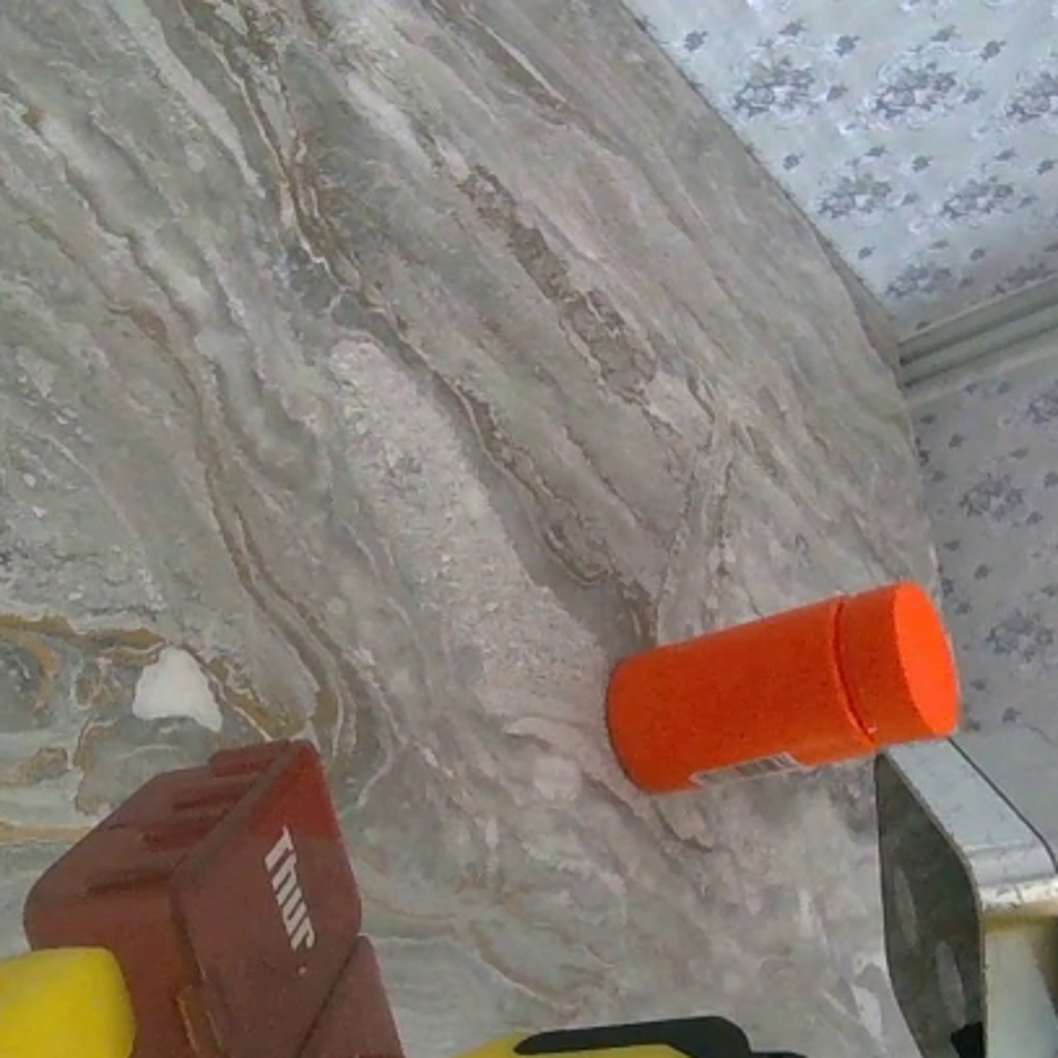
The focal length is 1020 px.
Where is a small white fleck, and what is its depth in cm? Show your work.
Location: (175, 687)
Endpoints: (139, 680), (211, 692)
Apparent span = sqrt((211 - 139)^2 + (692 - 680)^2) = 73 px
Physical span ≈ 1.6 cm
Distance = focal length * physical span / apparent span = 1020 * 1.6 / 73 = 22.4 cm
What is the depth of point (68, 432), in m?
0.223
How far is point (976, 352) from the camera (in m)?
0.826
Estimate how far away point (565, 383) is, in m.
0.394
